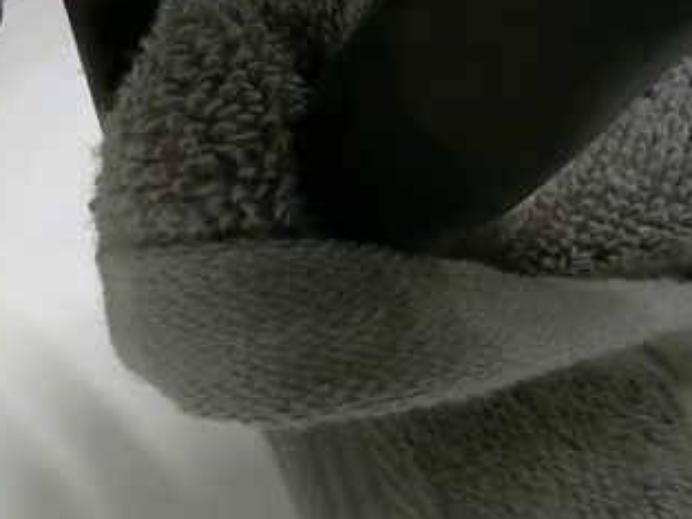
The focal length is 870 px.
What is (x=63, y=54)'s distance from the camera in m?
0.514

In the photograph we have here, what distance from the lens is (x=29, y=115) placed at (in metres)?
0.456

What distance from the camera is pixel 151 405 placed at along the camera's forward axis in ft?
0.853

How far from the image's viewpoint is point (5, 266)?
0.345 meters

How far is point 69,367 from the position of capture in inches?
11.18

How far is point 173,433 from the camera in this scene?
249 mm

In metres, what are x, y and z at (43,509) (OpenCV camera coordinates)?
(-0.087, 0.072, 0.239)

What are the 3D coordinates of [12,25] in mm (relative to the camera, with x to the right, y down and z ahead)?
(-235, -166, 590)

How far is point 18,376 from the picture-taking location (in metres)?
0.287

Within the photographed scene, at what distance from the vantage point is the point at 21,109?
46.9 centimetres

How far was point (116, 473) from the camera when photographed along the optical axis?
0.243 m
